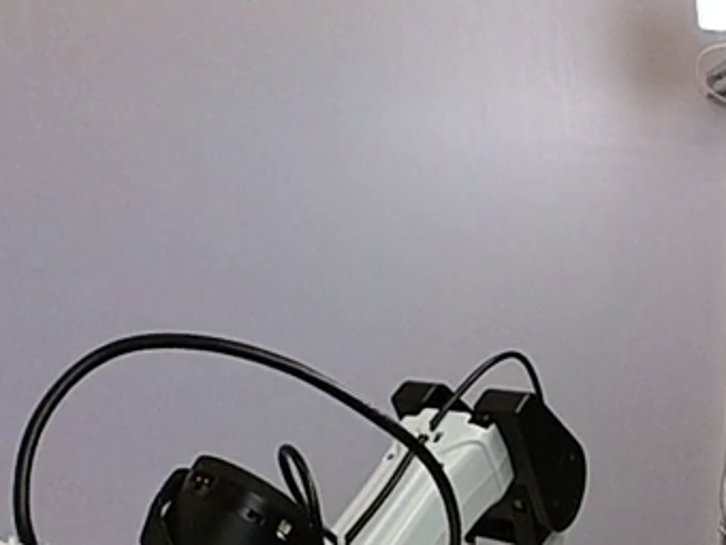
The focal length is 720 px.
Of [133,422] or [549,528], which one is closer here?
[549,528]

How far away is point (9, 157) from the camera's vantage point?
83.5 cm

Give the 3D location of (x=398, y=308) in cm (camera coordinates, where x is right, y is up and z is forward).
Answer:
(3.8, -3.9, 78.0)

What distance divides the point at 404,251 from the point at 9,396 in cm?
52.5

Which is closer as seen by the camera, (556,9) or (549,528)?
(549,528)

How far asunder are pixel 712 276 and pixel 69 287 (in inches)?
29.48

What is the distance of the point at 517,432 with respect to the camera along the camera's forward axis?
0.395 meters

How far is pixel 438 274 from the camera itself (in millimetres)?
776

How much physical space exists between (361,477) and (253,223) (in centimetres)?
30.7

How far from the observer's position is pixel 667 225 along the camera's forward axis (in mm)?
751

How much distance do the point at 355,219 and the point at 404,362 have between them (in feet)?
0.539

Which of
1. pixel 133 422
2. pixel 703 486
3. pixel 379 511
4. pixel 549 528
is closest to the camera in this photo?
pixel 379 511

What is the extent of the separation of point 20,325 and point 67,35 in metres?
0.362

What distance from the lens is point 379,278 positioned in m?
0.783

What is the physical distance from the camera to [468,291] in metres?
0.772

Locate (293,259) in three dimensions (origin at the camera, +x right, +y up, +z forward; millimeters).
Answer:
(-76, 14, 793)

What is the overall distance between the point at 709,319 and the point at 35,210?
0.809m

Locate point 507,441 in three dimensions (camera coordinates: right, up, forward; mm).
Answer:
(82, -97, 401)

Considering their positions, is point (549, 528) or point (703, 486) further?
point (703, 486)

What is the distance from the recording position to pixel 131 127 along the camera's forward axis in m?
0.817

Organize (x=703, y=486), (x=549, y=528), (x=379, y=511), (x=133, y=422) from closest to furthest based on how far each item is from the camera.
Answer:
(x=379, y=511)
(x=549, y=528)
(x=703, y=486)
(x=133, y=422)

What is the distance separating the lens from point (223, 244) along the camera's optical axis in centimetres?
80.2

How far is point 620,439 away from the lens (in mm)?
751
